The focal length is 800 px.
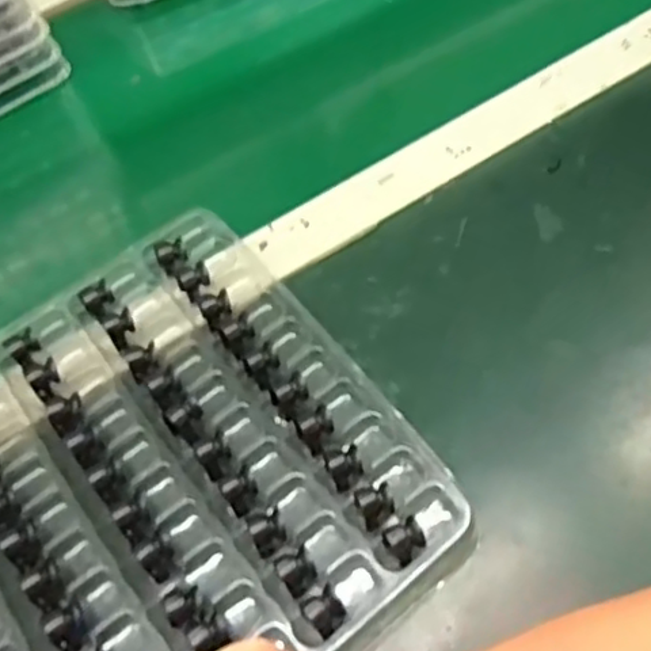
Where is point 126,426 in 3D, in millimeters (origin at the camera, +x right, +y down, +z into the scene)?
(-104, 51, 440)

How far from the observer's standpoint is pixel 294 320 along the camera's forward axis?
45.7 centimetres

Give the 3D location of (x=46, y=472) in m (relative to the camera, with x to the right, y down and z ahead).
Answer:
(-0.142, 0.073, 0.435)

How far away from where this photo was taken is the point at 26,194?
0.68 meters

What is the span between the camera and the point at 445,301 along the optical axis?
49.9cm

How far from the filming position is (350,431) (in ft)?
1.39

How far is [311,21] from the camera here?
753mm

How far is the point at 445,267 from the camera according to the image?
49.5 centimetres

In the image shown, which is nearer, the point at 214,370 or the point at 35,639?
the point at 35,639

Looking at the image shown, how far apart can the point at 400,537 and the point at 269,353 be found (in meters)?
0.12

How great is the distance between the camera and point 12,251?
0.73 meters

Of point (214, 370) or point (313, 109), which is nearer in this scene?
point (214, 370)

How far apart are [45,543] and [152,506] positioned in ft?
0.18

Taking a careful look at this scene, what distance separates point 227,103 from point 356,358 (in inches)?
16.05

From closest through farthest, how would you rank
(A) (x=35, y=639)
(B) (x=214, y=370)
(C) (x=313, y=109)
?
(A) (x=35, y=639) < (B) (x=214, y=370) < (C) (x=313, y=109)

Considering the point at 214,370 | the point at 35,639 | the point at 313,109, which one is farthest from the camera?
the point at 313,109

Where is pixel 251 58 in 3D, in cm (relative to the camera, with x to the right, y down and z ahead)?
(-7.0, -25.8, 75.2)

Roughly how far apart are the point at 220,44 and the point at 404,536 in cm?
49.9

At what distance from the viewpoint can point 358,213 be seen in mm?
519

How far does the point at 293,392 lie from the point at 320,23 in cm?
46.2

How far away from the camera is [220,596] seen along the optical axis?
1.287 feet

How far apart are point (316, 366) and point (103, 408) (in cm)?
11.6
